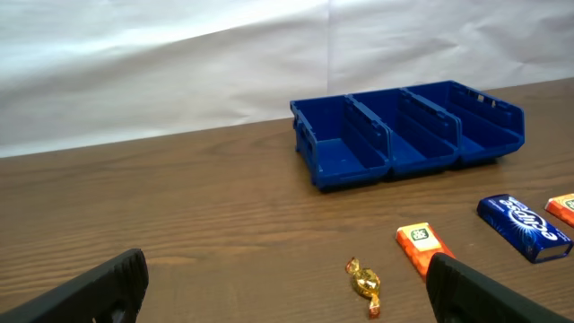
<question>Compared with the blue packs at (523,227), is the gold-wrapped candies on the right or the left in the picture?</question>
<answer>left</answer>
<question>What is the camera-frame offset (left/right, up/down, forward/back) of the blue packs at (523,227) relative to the orange packs at (422,248)? Answer in cm. Use signs: + is right and up and forward.</question>
<answer>(10.1, 2.1, -0.1)</answer>
<question>Please state whether the blue packs at (523,227) is down or up from the gold-wrapped candies in the image frame.</question>
<answer>up</answer>
<question>Is the gripper's fingertip position past the gold-wrapped candies after moving 8 centimeters forward?</question>
<answer>no</answer>
